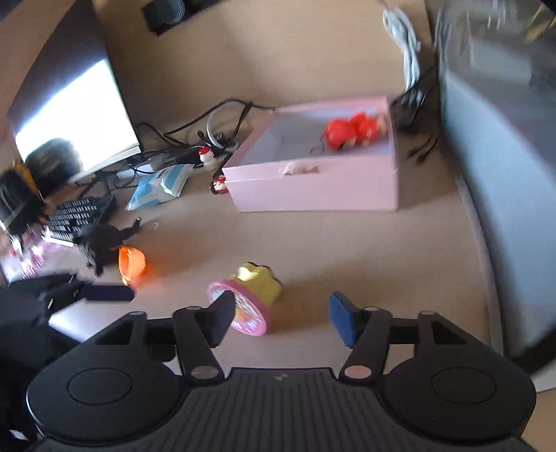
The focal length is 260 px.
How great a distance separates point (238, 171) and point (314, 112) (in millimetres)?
198

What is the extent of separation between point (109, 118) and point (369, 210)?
52.2 centimetres

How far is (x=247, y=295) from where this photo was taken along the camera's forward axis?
188 mm

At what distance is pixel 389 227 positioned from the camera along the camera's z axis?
10.26 inches

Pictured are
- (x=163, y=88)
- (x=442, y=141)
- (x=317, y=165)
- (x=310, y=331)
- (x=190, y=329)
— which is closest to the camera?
(x=190, y=329)

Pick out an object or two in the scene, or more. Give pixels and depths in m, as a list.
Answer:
- keyboard (76, 215): 0.486 m

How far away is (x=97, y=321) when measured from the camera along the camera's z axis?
280mm

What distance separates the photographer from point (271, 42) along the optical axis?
36.9 centimetres

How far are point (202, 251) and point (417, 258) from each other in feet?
0.80

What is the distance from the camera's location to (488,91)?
17.3 centimetres

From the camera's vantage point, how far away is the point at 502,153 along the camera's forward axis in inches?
5.76

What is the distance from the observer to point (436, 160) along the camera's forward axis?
0.32m

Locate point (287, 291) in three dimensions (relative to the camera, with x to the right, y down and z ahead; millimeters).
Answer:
(2, 51, 243)

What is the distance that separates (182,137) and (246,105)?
0.23m

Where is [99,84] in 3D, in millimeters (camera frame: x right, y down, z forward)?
(-373, -308, 362)

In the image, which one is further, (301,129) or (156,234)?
(301,129)

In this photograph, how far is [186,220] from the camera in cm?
38.0

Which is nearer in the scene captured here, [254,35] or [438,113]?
[438,113]
